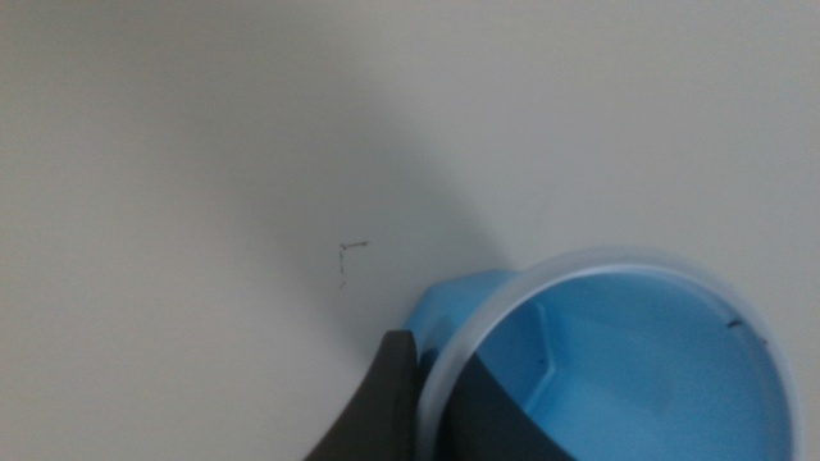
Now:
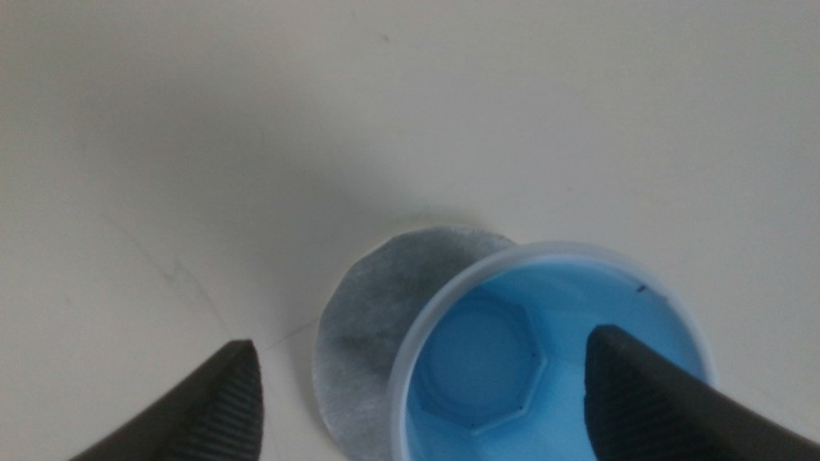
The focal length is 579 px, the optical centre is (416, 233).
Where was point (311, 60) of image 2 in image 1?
out of view
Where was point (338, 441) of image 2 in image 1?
out of view
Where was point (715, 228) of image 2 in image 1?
out of view
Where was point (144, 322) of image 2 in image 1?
out of view
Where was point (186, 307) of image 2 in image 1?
out of view
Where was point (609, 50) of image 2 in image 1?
out of view
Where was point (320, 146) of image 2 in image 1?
out of view
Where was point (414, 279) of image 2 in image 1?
out of view
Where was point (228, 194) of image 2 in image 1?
out of view
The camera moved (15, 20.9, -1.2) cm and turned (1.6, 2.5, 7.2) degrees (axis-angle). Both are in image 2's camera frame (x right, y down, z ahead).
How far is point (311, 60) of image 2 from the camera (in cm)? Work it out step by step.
Match in image 1: out of view, so can't triangulate
Depth ≈ 19.5 cm
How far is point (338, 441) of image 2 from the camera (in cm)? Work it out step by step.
Match in image 1: out of view, so can't triangulate
Depth ≈ 18.7 cm
